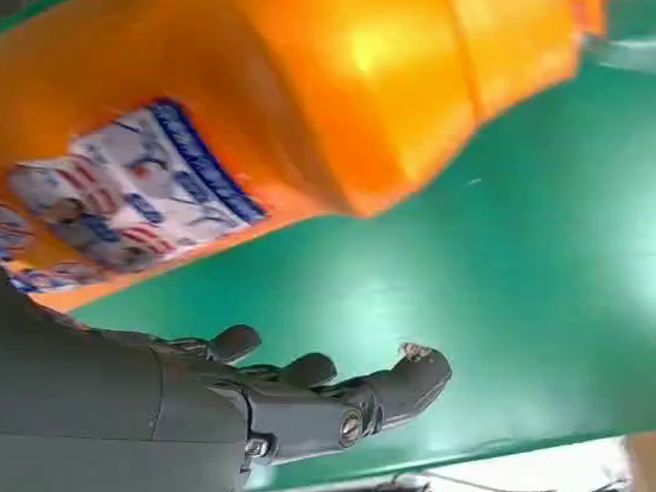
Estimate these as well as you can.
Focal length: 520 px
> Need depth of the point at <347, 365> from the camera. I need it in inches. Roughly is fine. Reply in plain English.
The point at <347, 365> has a depth from the camera of 15 in.
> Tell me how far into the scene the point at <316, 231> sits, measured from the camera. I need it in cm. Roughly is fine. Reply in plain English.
Looking through the camera, the point at <316, 231> is about 24 cm away.
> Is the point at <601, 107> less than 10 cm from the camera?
no
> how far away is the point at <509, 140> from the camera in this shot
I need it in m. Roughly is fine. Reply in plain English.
Along the camera's viewing axis, the point at <509, 140> is 0.20 m out.
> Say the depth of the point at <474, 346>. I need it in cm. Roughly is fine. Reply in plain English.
The z-distance from the camera to the point at <474, 346> is 37 cm.
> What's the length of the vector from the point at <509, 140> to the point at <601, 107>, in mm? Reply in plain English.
In the real scene, the point at <509, 140> and the point at <601, 107> are separated by 35 mm, point to point.
